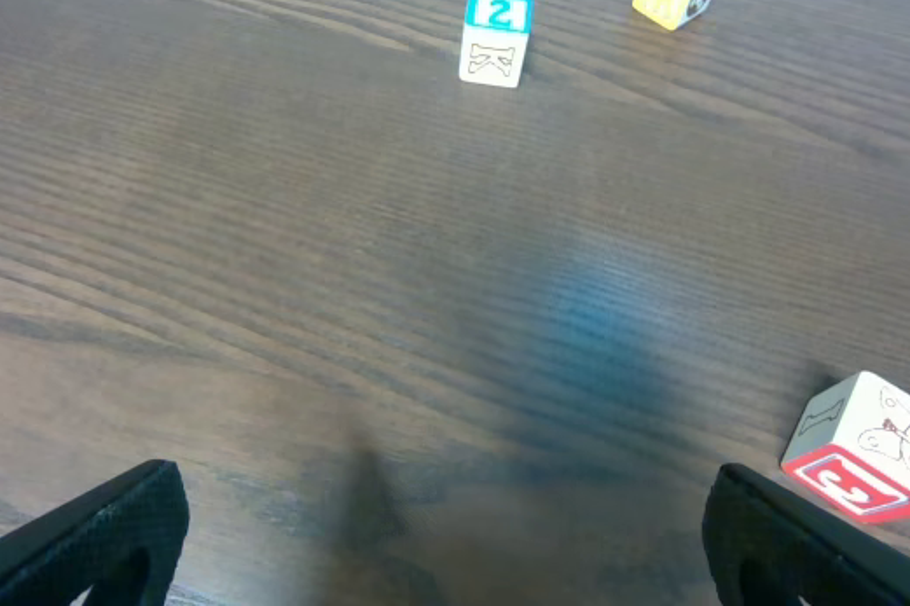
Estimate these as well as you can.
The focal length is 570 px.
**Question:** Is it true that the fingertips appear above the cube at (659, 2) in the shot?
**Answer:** no

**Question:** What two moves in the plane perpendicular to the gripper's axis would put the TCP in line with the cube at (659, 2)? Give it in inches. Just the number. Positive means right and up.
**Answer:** [4.6, 3.1]

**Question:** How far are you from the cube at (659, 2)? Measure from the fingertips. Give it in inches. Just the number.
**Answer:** 12.0

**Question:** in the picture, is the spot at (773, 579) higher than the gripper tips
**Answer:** no

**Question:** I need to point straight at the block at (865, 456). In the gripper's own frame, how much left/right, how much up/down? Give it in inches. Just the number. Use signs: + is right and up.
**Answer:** [4.9, -1.7]

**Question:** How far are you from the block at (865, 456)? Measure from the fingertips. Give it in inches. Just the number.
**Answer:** 5.6

